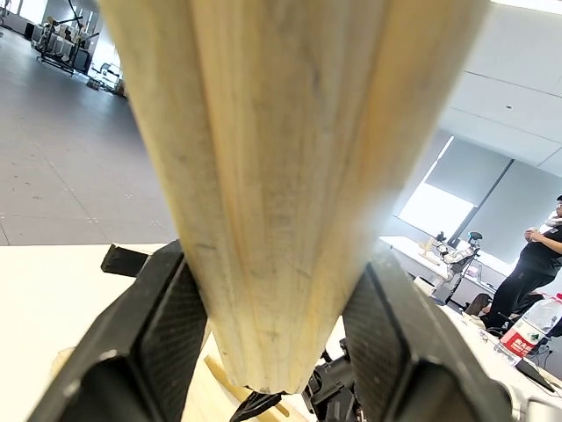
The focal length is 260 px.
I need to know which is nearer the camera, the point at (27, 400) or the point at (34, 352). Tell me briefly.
the point at (27, 400)
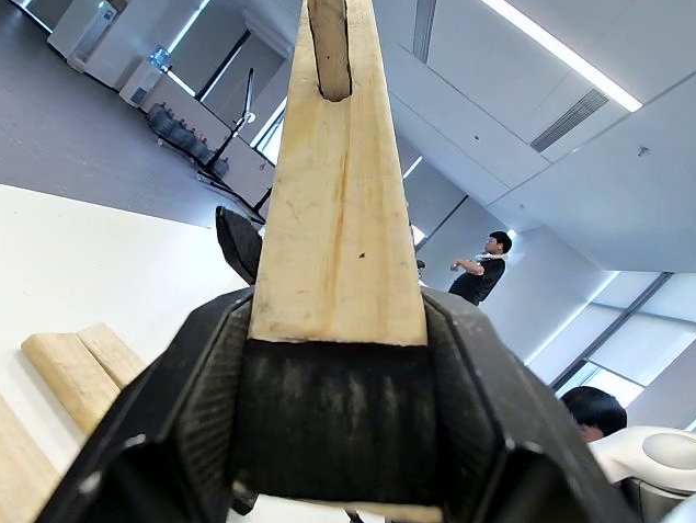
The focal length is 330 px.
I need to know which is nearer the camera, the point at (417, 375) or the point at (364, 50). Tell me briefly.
the point at (417, 375)
